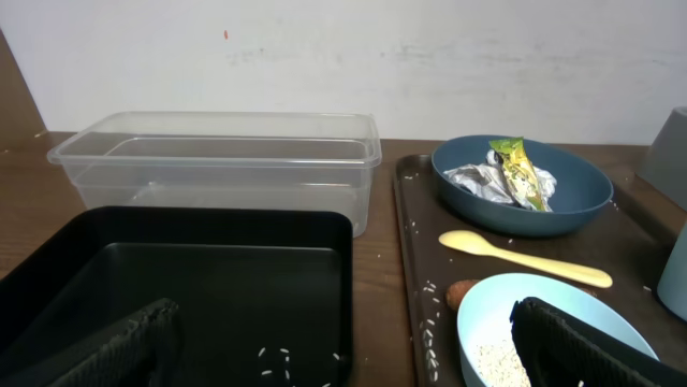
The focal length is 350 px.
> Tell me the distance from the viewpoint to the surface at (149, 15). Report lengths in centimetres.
roughly 52.5cm
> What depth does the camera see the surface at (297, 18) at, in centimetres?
roughly 52.4cm
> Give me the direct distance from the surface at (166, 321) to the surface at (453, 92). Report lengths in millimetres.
roughly 570mm
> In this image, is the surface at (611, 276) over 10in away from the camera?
yes
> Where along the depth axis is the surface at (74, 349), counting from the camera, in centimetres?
roughly 6.7cm
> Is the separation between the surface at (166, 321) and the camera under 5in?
yes
